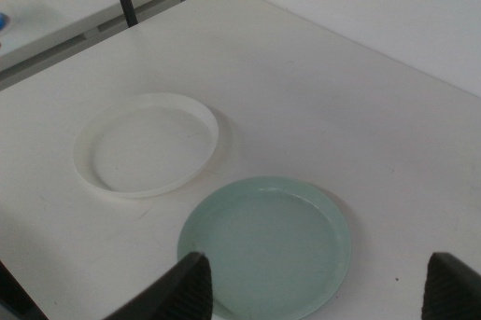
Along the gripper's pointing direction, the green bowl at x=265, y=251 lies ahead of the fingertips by 302 millimeters.
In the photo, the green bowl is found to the left of the gripper.
